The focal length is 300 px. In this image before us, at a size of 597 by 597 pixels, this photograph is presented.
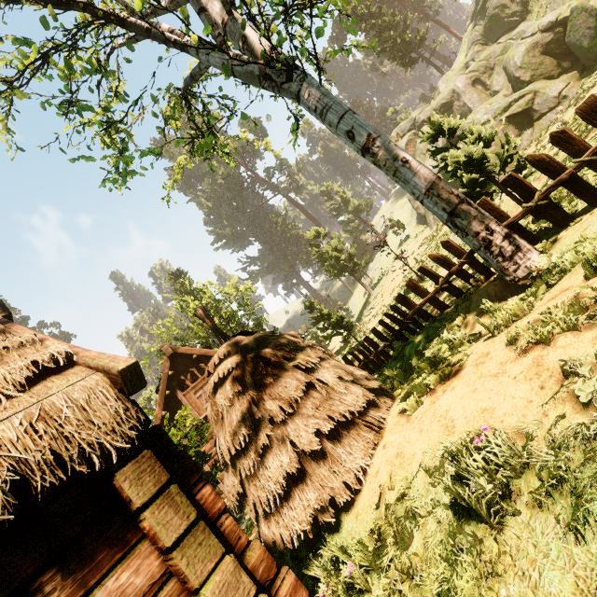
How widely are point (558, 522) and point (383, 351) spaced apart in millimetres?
8481

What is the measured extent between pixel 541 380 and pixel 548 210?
13.9ft

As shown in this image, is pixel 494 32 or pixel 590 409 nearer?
pixel 590 409

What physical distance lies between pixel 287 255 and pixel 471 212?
65.0 metres

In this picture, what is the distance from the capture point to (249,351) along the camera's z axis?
525 centimetres

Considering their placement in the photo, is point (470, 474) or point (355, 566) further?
point (355, 566)

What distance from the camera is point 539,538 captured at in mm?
1853

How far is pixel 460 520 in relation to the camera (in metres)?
2.42

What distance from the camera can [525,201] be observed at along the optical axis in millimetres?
5438

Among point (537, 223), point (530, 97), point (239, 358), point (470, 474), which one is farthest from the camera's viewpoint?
point (530, 97)

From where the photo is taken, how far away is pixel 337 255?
1385 inches

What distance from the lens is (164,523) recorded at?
2.35 metres

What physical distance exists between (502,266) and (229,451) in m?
5.59

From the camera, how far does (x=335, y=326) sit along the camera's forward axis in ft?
74.2

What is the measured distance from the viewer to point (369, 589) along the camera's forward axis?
290cm

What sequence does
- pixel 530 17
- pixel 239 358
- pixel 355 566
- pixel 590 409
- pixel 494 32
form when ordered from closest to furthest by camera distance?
1. pixel 590 409
2. pixel 355 566
3. pixel 239 358
4. pixel 530 17
5. pixel 494 32

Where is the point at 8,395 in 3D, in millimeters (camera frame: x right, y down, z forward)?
(-2653, 884, 2734)

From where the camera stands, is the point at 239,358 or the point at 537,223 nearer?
the point at 239,358

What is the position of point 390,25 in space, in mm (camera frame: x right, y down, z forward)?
(10898, -32364, 35406)

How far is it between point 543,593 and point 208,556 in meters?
2.25

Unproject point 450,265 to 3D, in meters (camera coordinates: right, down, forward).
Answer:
(3.55, -0.78, 7.00)

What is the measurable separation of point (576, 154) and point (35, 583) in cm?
793

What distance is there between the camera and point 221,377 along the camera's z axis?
4.95m
